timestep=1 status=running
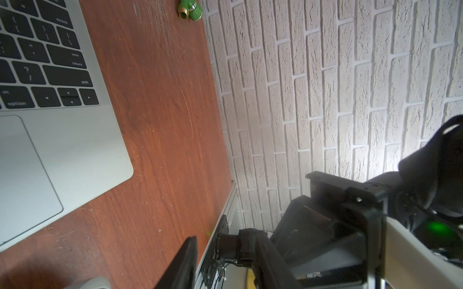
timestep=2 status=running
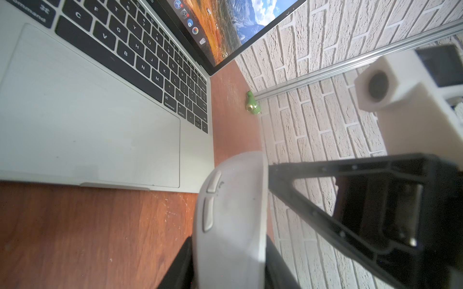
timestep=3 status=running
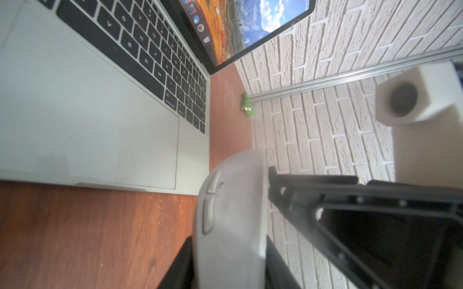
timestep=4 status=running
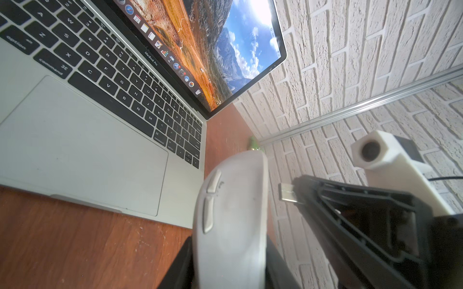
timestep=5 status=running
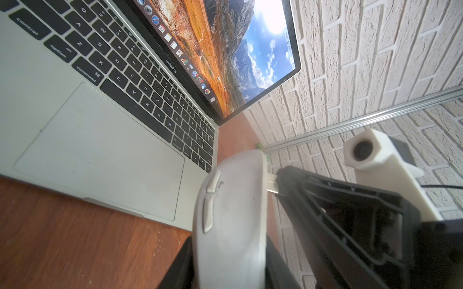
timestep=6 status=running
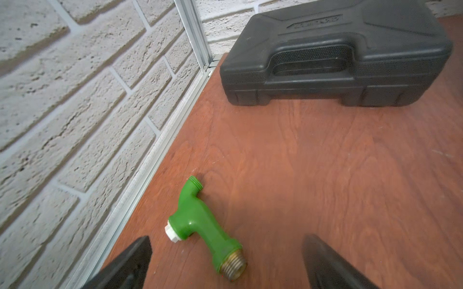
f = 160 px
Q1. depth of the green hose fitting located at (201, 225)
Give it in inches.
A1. 6.4 in

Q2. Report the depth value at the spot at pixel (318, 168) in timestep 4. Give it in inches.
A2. 26.4 in

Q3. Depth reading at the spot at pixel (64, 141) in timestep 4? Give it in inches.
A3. 5.5 in

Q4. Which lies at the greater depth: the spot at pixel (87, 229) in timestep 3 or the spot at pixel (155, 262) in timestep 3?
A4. The spot at pixel (155, 262) in timestep 3

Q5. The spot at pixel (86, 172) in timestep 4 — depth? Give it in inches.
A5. 5.8 in

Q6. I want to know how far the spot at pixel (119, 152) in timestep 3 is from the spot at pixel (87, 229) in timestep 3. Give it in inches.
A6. 2.1 in

